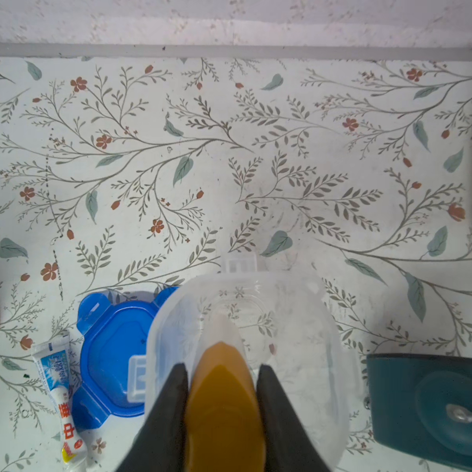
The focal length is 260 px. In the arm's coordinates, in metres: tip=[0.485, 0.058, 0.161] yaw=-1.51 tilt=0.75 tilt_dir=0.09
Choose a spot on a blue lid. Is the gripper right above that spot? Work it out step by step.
Blue lid: pixel (113, 360)
Going straight down, the gripper lands at: (224, 381)
Gap right in the image ≈ -0.101 m
Gap up in the image ≈ -0.016 m (measured parallel to the ground, though from here the point appears above the landing spot)
Image right, in the arm's axes = (cos(yaw), sin(yaw)) = (cos(-1.51), sin(-1.51)) = (0.061, -0.998)
Image up, in the arm's axes = (-sin(yaw), cos(yaw)) = (0.998, 0.061)
Move = gap right · image right + gap up · image up = -0.101 · (0.061, -0.998) + (-0.016) · (0.998, 0.061) = (-0.022, 0.100) m
Goal = tip + move = (0.485, 0.058) + (-0.022, 0.100) = (0.463, 0.158) m
Distance to move = √((-0.022)² + 0.100²) = 0.102 m
Lined up (within 0.02 m)? 0.102 ≥ 0.02, so no
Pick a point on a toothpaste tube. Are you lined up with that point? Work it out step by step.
Toothpaste tube: pixel (58, 379)
Going straight down, the gripper lands at: (224, 381)
Gap right in the image ≈ -0.139 m
Gap up in the image ≈ -0.028 m
Image right, in the arm's axes = (cos(yaw), sin(yaw)) = (cos(-1.51), sin(-1.51)) = (0.061, -0.998)
Image up, in the arm's axes = (-sin(yaw), cos(yaw)) = (0.998, 0.061)
Move = gap right · image right + gap up · image up = -0.139 · (0.061, -0.998) + (-0.028) · (0.998, 0.061) = (-0.036, 0.137) m
Goal = tip + move = (0.485, 0.058) + (-0.036, 0.137) = (0.449, 0.195) m
Distance to move = √((-0.036)² + 0.137²) = 0.142 m
Lined up (within 0.02 m)? 0.142 ≥ 0.02, so no
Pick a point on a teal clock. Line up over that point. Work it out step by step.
Teal clock: pixel (441, 401)
Going straight down, the gripper lands at: (224, 381)
Gap right in the image ≈ 0.116 m
Gap up in the image ≈ -0.020 m
Image right, in the arm's axes = (cos(yaw), sin(yaw)) = (cos(-1.51), sin(-1.51)) = (0.061, -0.998)
Image up, in the arm's axes = (-sin(yaw), cos(yaw)) = (0.998, 0.061)
Move = gap right · image right + gap up · image up = 0.116 · (0.061, -0.998) + (-0.020) · (0.998, 0.061) = (-0.013, -0.117) m
Goal = tip + move = (0.485, 0.058) + (-0.013, -0.117) = (0.472, -0.059) m
Distance to move = √((-0.013)² + (-0.117)²) = 0.118 m
Lined up before the move (within 0.02 m)? 0.118 ≥ 0.02, so no
